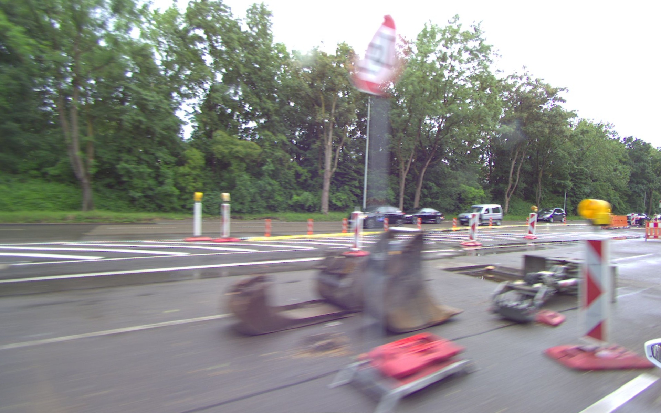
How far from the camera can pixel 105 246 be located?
9119mm

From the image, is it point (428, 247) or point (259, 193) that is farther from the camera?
point (259, 193)

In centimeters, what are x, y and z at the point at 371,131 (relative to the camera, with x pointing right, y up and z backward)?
(31, 60, -274)

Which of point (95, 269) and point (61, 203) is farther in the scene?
point (61, 203)

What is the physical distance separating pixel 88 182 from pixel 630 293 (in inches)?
912

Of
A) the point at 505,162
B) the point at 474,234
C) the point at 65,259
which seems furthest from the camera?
the point at 505,162

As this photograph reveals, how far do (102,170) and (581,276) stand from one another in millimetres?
27591

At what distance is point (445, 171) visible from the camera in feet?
112

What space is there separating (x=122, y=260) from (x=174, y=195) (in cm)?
1554

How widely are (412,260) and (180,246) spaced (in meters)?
7.47

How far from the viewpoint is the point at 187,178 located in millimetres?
22090

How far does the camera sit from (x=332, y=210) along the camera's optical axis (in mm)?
27785

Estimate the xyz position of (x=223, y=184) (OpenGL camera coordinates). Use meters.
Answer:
(-8.08, 1.75, -25.12)

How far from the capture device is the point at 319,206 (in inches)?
1060

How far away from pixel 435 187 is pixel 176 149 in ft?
78.6

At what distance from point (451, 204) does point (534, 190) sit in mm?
15710

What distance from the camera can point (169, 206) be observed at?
22.3 m

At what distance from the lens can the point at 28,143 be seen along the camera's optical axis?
20410mm

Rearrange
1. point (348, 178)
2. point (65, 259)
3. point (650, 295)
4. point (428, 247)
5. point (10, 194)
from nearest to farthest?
point (650, 295) → point (65, 259) → point (428, 247) → point (10, 194) → point (348, 178)

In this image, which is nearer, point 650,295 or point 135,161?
point 650,295

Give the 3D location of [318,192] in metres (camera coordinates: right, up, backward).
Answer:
(-1.21, 1.32, -27.82)

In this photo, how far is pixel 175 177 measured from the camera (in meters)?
21.9

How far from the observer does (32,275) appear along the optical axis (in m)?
6.18
